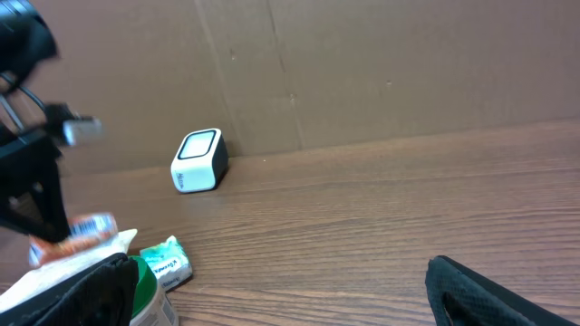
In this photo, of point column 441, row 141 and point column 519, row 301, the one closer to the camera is point column 519, row 301.
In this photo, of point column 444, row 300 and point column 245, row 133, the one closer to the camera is point column 444, row 300.
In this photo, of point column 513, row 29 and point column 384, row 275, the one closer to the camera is point column 384, row 275.
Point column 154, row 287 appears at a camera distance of 10.7 inches.
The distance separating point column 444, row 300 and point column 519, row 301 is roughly 0.9 inches.
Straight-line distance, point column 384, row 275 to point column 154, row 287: 9.0 inches.
